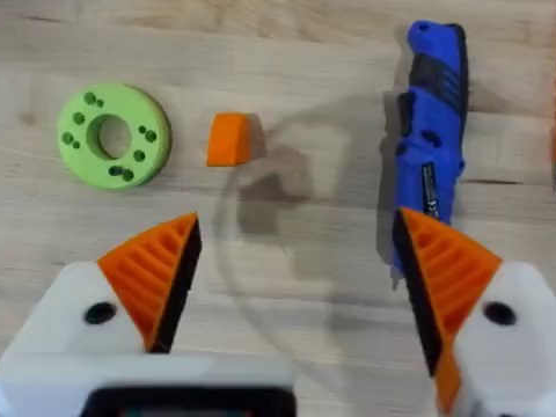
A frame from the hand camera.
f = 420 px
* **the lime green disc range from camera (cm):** 34.5
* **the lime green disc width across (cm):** 9.1
